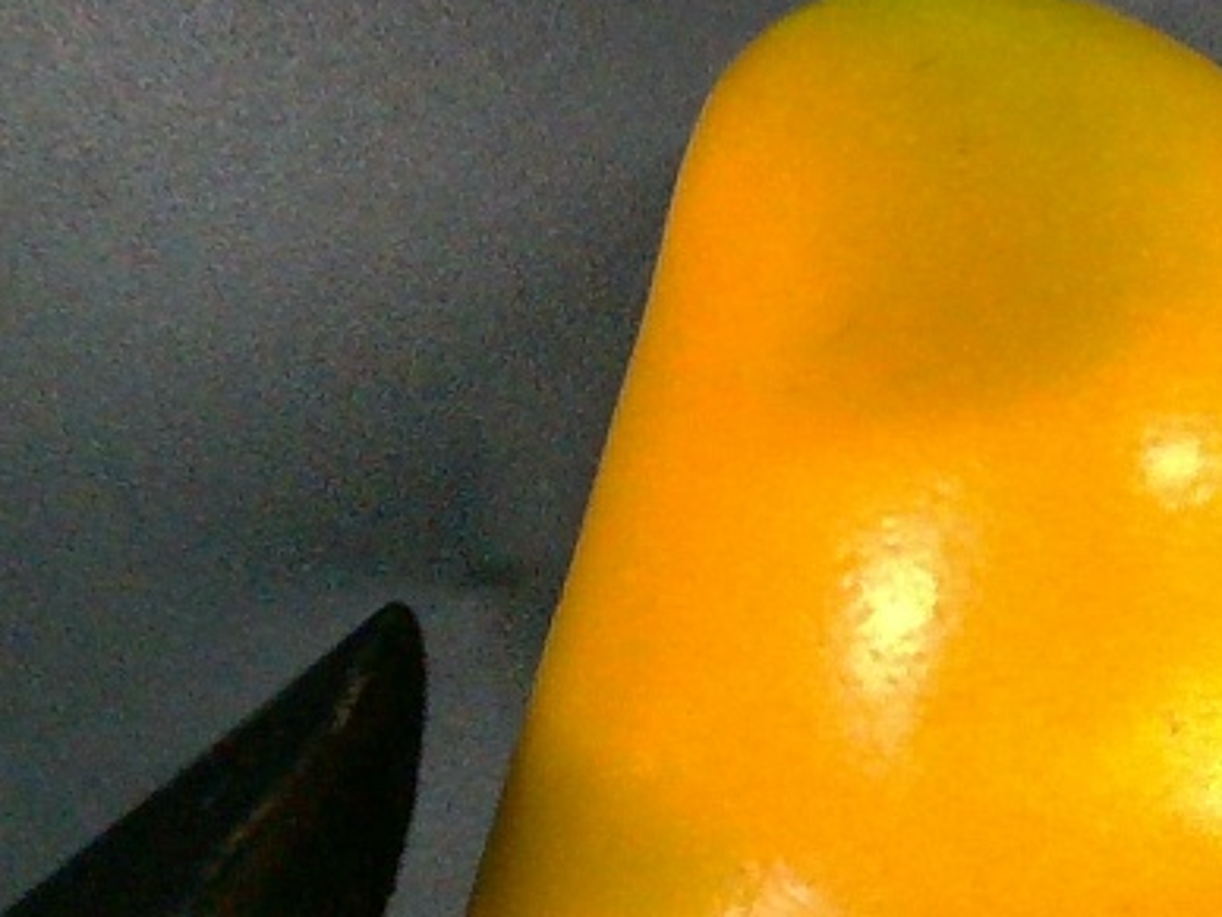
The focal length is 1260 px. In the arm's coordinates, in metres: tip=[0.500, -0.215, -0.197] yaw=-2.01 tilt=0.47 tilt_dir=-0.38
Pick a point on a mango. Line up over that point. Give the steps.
Mango: pixel (1040, 616)
Spot straight below the gripper: (885, 659)
Gap right in the picture ≈ 0.005 m
Gap up in the picture ≈ 0.012 m
Picture right, in the arm's axes = (cos(yaw), sin(yaw)) = (cos(-2.01), sin(-2.01)) = (-0.425, -0.905)
Picture up, in the arm's axes = (-sin(yaw), cos(yaw)) = (0.905, -0.425)
Move = gap right × picture right + gap up × picture up = 0.005 × (-0.425, -0.905) + 0.012 × (0.905, -0.425) = (0.009, -0.010) m
New position = tip + move = (0.500, -0.215) + (0.009, -0.010) = (0.509, -0.225) m
Length of the move = √(0.009² + (-0.010)²) = 0.013 m
Lined up before moving (within 0.02 m)? 0.013 < 0.02, so yes
